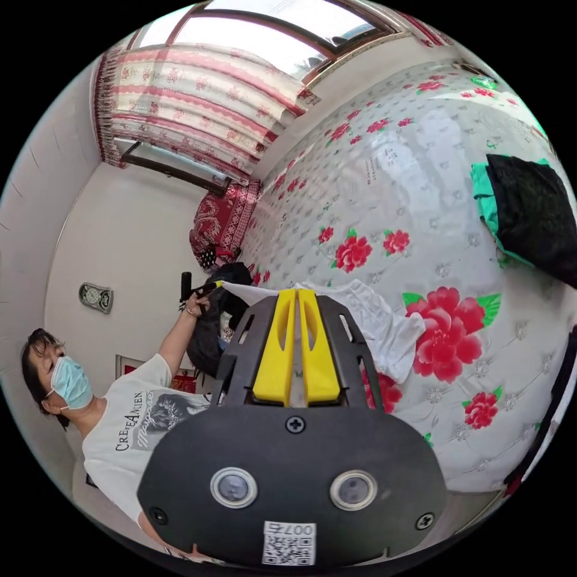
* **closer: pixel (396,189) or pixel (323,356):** pixel (323,356)
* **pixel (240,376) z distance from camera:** 6.5 centimeters
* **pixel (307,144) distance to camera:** 115.9 centimeters
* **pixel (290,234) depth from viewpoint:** 93.5 centimeters
